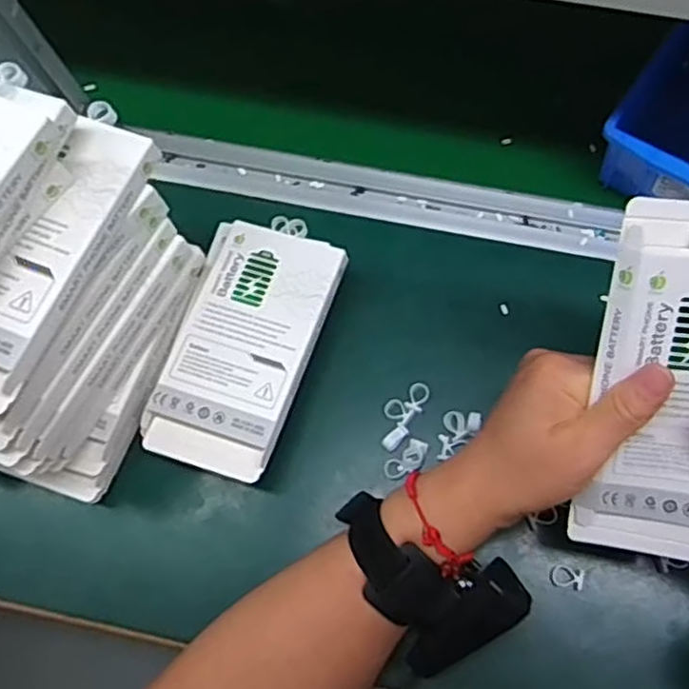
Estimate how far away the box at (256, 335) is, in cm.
42.4
